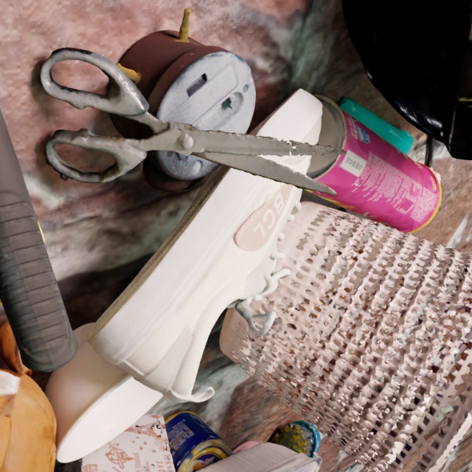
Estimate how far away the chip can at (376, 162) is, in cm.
63.1
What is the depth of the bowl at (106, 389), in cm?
53.8
